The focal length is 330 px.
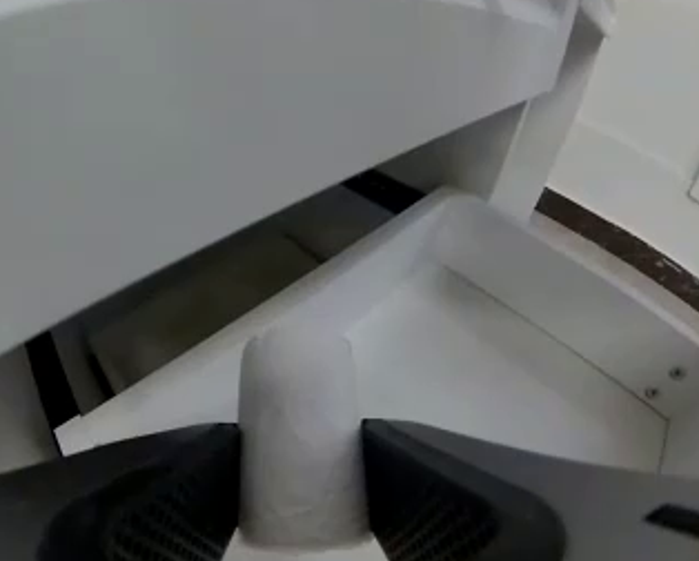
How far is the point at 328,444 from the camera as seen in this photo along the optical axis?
94 mm

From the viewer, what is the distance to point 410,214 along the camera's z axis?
23.1 centimetres

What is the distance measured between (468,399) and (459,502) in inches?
6.70

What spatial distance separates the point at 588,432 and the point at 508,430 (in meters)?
0.072

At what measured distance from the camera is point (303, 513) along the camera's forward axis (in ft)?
0.281

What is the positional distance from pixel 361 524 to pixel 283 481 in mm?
27

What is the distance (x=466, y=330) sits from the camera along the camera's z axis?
24.9 cm

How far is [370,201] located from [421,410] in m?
0.211

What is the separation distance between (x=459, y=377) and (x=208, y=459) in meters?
0.187

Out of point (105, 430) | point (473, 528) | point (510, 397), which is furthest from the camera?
point (510, 397)

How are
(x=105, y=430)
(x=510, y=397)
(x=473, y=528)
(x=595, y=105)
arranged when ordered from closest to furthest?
(x=473, y=528)
(x=105, y=430)
(x=510, y=397)
(x=595, y=105)

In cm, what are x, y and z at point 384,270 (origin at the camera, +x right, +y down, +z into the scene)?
(2.3, -0.6, 22.3)

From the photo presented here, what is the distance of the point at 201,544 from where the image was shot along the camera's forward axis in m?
0.072

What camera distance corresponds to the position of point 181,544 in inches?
2.52

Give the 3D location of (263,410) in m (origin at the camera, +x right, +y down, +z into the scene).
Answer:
(-0.025, 0.040, 0.096)

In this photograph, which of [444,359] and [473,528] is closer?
[473,528]

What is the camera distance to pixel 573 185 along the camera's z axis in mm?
915

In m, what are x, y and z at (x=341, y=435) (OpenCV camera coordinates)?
(-0.002, 0.047, 0.097)

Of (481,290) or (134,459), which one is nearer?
(134,459)

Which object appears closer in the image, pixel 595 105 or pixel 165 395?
pixel 165 395

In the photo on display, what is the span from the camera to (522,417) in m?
0.217

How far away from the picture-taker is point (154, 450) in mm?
67

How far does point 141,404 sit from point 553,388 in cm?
26.4
